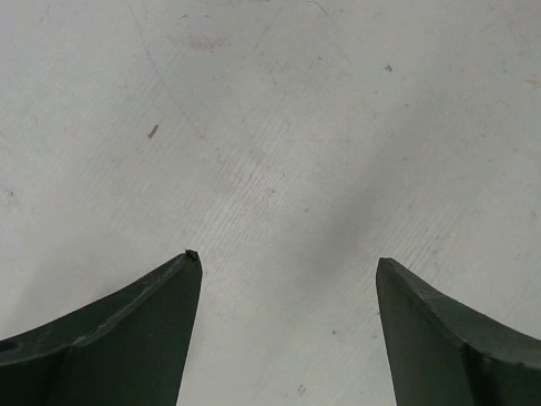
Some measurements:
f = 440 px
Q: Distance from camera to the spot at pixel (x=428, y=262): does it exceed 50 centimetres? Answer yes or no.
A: No
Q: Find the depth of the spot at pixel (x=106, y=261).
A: 34.7 centimetres
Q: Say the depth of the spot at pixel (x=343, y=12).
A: 32.5 centimetres
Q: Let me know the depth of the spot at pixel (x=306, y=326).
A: 33.4 centimetres
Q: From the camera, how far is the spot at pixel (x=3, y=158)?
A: 35.2 centimetres
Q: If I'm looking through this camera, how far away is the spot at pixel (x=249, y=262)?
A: 33.6 centimetres
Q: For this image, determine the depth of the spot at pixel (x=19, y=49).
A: 34.9 centimetres
